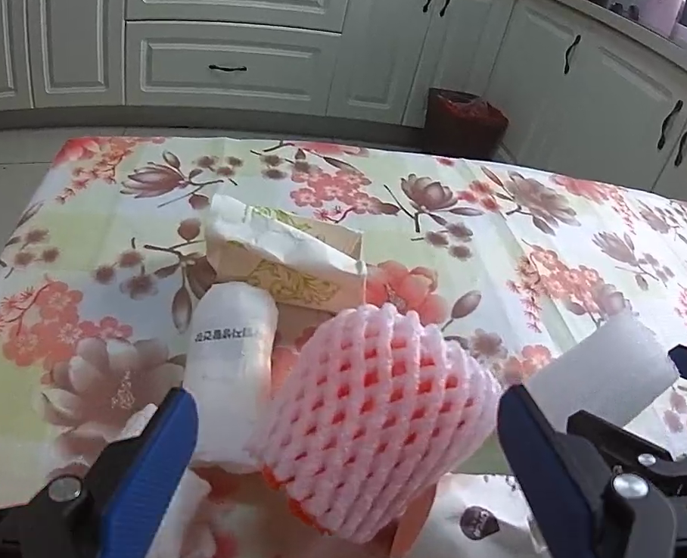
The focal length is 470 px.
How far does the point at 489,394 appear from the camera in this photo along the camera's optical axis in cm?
15.3

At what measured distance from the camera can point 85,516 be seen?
0.210 feet

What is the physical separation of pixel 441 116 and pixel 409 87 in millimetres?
196

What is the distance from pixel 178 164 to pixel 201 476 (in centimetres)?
25.3

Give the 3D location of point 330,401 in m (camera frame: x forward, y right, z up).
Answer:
(0.140, -0.004, -0.038)

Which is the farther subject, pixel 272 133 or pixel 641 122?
pixel 272 133

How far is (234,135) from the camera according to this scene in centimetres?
163.8

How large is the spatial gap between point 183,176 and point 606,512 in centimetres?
34.5

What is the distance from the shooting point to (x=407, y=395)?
0.458 ft

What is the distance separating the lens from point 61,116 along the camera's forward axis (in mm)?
1446

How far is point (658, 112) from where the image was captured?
33.55 inches

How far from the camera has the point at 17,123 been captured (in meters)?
1.416

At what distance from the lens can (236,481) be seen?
0.614ft

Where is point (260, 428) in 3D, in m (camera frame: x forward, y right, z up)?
(0.147, -0.027, -0.049)

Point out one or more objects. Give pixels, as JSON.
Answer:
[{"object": "pink foam net", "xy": [372, 419]}]

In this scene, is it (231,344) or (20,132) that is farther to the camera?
(20,132)

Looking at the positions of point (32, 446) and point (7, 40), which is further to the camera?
point (7, 40)

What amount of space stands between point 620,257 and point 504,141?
129.0cm
